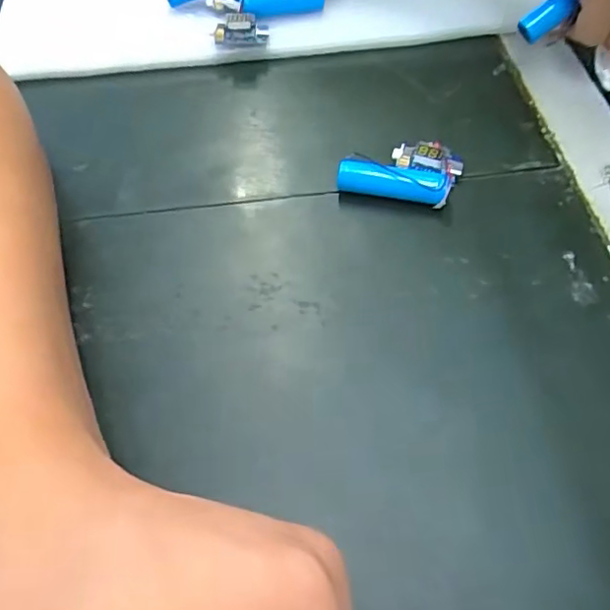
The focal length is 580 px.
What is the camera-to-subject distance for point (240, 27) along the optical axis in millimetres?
325

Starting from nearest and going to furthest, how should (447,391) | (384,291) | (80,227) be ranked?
(447,391) < (384,291) < (80,227)

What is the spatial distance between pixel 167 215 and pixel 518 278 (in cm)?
15.9

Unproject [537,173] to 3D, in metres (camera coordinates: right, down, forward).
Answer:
(0.111, -0.063, 0.279)

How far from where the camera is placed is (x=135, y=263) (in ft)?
0.841

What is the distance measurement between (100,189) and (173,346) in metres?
0.099

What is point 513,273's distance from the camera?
0.246 m

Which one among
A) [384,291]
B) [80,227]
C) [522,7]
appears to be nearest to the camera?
[384,291]

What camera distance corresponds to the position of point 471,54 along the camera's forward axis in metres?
0.339

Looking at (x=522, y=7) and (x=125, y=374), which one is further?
(x=522, y=7)

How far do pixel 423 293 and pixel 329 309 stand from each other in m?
0.040

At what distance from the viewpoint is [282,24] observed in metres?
0.343

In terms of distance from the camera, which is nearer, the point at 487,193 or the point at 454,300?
the point at 454,300

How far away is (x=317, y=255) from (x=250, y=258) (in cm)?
2.9

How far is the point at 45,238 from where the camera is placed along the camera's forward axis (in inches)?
7.82

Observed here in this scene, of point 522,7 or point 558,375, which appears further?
point 522,7

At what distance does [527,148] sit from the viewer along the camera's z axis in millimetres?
291

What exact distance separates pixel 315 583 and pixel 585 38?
12.21 inches

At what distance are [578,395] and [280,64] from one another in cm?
23.9

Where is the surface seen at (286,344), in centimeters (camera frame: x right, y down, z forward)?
(-0.7, 1.6, 23.3)

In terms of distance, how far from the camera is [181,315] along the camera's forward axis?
24.1cm

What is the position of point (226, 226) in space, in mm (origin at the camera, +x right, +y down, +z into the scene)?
(-36, -36, 267)

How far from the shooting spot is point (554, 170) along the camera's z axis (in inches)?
10.99
